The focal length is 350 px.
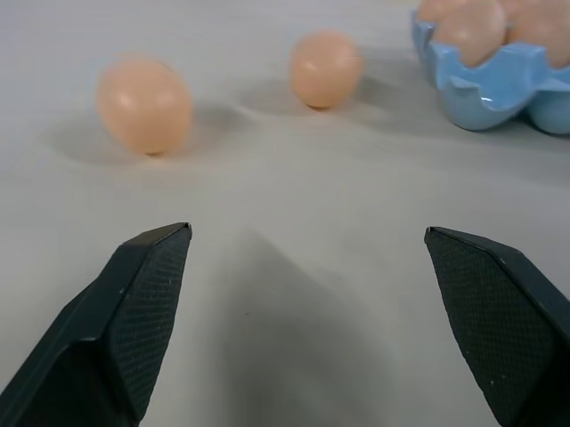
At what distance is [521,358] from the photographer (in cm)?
6.4

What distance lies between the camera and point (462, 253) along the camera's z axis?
0.276 feet

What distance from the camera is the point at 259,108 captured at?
20.7cm

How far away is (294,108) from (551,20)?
0.483ft

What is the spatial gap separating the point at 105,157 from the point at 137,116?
29 millimetres

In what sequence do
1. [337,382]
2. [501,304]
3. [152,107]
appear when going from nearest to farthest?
[501,304], [337,382], [152,107]

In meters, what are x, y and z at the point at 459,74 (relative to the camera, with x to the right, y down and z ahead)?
(0.101, -0.082, 0.202)

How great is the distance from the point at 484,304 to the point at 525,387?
16 millimetres

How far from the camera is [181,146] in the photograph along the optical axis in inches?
6.94

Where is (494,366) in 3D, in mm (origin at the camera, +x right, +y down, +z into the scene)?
(43, 31, 71)

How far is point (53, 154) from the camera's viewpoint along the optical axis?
0.542 ft

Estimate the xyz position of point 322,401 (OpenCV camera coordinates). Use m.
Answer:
(0.010, 0.051, 0.095)

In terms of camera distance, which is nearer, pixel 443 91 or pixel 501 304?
pixel 501 304

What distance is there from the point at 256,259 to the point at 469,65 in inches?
7.11

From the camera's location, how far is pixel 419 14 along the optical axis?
0.829ft

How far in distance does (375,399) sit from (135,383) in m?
0.063

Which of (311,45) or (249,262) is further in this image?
(311,45)

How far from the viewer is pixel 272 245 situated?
0.131 m

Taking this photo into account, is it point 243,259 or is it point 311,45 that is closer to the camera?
point 243,259

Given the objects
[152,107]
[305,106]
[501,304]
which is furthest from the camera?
[305,106]

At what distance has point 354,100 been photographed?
0.219 m

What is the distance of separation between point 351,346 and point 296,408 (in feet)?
0.080

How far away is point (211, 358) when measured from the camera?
99 millimetres
